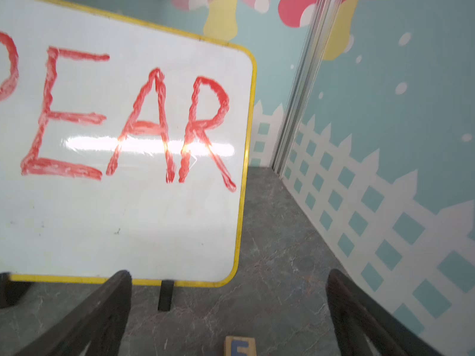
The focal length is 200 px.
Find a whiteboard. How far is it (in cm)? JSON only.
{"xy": [50, 219], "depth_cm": 21.5}
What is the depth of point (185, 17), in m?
0.417
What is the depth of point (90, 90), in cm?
23.4
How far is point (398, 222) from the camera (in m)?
0.274
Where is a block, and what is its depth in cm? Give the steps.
Pixel: (236, 341)
Opposite edges: (224, 345), (255, 345)
Apparent span = 255 - 224 = 31 px
Real span ≈ 3.1 cm
Distance = focal length · real span / apparent span = 200 · 3.1 / 31 = 20.0 cm
